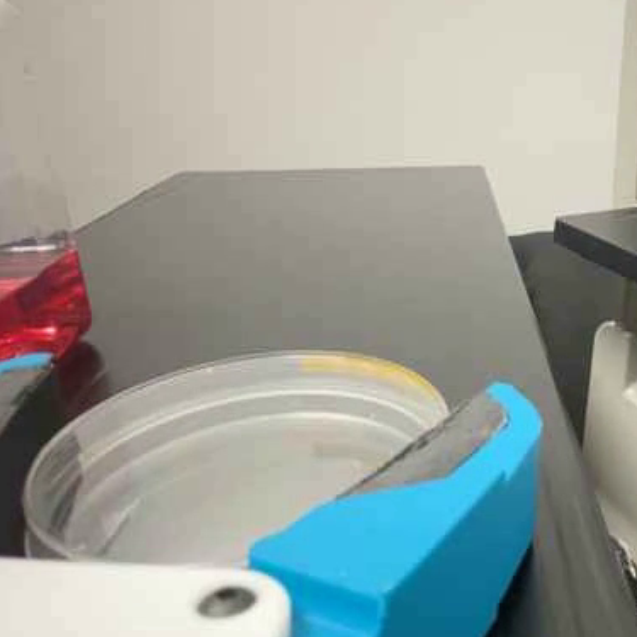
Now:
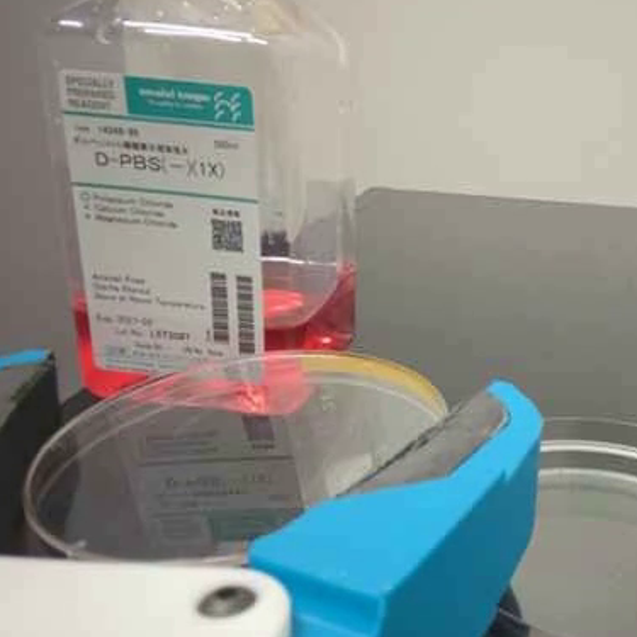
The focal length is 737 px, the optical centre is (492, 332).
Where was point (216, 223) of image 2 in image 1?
out of view
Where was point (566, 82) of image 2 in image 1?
[395, 46]
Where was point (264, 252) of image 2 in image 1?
out of view
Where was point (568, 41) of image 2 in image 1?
[391, 4]
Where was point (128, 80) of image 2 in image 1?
out of view
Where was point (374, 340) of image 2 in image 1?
[124, 325]
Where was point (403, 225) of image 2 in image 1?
[200, 205]
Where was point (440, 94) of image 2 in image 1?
[267, 69]
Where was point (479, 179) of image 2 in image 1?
[323, 154]
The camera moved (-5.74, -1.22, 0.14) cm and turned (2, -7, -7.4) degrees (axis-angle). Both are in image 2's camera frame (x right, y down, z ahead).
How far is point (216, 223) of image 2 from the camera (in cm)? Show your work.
Same point in image 1: out of view, so can't triangulate
Estimated depth ~ 21.2 cm
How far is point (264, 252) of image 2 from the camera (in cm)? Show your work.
Same point in image 1: out of view, so can't triangulate
Estimated depth ~ 21.8 cm
